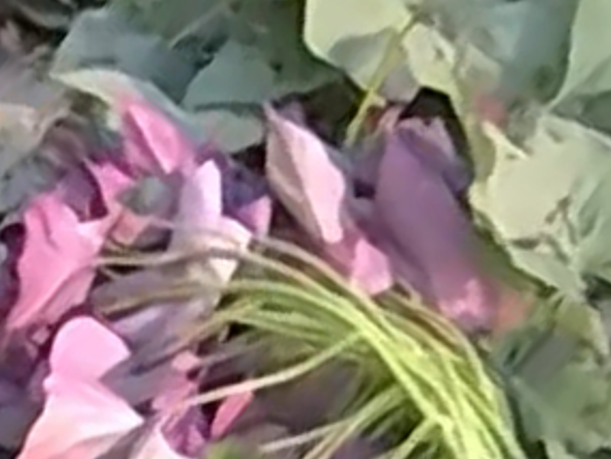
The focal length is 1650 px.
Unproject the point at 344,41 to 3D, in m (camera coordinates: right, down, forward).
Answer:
(0.023, -0.111, 0.983)

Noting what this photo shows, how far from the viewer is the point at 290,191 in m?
0.89

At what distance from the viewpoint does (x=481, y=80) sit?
1.06 meters

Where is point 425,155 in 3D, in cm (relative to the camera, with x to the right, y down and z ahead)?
(6.5, -4.0, 89.5)

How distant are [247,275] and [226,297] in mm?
15

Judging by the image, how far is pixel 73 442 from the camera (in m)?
0.77

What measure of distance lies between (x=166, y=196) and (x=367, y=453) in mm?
210

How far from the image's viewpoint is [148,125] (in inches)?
35.93

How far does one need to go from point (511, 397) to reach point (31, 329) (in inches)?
10.08

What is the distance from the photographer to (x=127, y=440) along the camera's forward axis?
2.551ft

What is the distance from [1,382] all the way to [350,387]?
0.22m

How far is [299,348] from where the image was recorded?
0.81 metres

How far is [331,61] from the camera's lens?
3.213 ft

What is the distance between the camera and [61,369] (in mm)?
809

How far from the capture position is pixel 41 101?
43.96 inches

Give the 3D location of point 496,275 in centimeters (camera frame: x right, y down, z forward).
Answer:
(10.2, 2.5, 87.5)

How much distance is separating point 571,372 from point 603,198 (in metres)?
0.14

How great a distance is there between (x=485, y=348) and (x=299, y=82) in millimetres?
194
